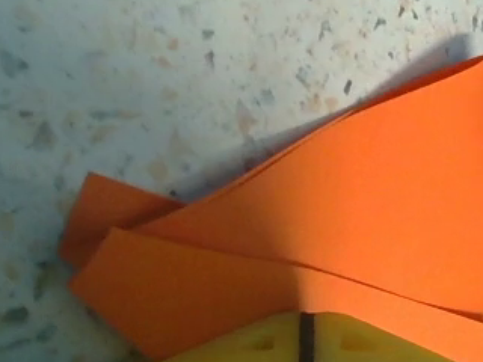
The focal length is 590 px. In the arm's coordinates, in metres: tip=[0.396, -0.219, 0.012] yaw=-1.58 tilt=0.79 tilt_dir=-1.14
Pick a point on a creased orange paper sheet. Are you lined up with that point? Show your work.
Creased orange paper sheet: pixel (367, 222)
Spot straight below the gripper: (294, 335)
Gap right in the image ~ 0.015 m
Gap up in the image ~ 0.017 m
Image right, in the arm's axes = (cos(yaw), sin(yaw)) = (cos(-1.58), sin(-1.58)) = (-0.009, -1.000)
Image up, in the arm's axes = (-sin(yaw), cos(yaw)) = (1.000, -0.009)
Move = gap right * image right + gap up * image up = 0.015 * (-0.009, -1.000) + 0.017 * (1.000, -0.009) = (0.017, -0.015) m
New position = tip + move = (0.396, -0.219) + (0.017, -0.015) = (0.413, -0.234) m
Length of the move = sqrt(0.017**2 + (-0.015)**2) = 0.023 m
Lined up (within 0.02 m)? 0.023 >= 0.02, so no
